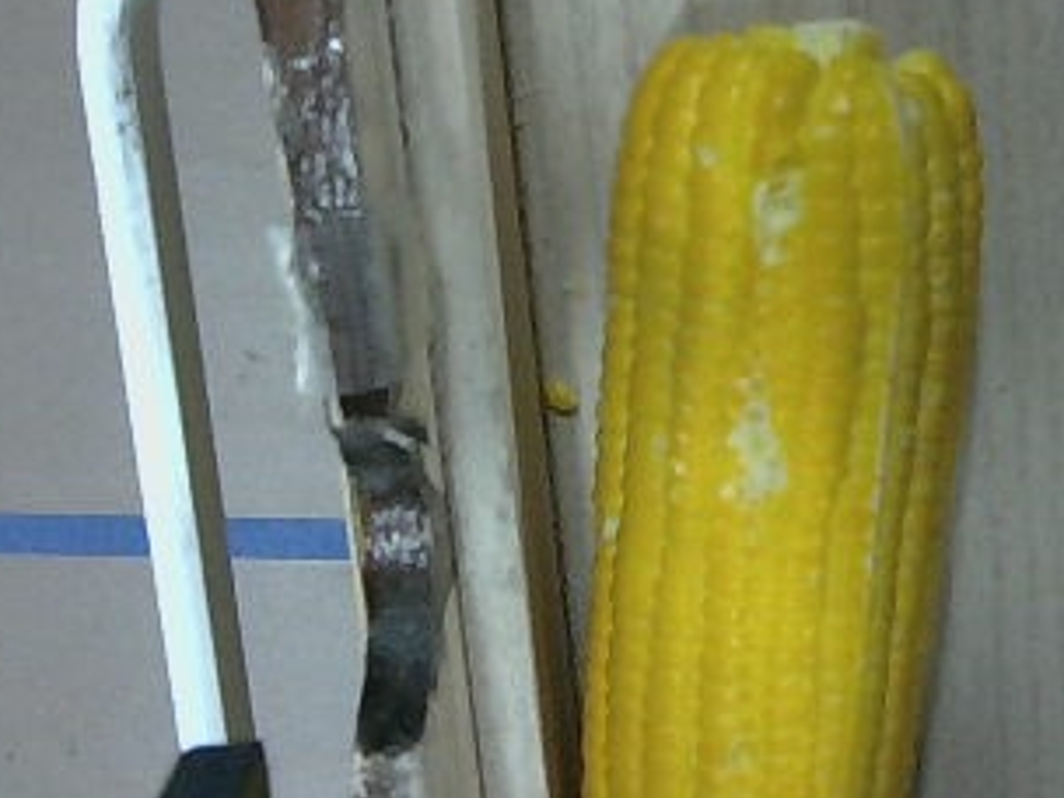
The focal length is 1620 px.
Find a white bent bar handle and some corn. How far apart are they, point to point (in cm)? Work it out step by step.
White bent bar handle: at (117, 5), depth ~ 22.2 cm
Corn: at (796, 208), depth ~ 21.1 cm
Difference across the image ~ 9.6 cm
Depth difference = 22.2 - 21.1 = 1.1 cm
Distance = sqrt(difference across the image**2 + depth difference**2) = sqrt(9.6**2 + 1.1**2) = 9.7 cm
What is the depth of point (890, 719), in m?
0.225
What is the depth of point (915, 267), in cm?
21.6
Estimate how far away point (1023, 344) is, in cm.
23.4
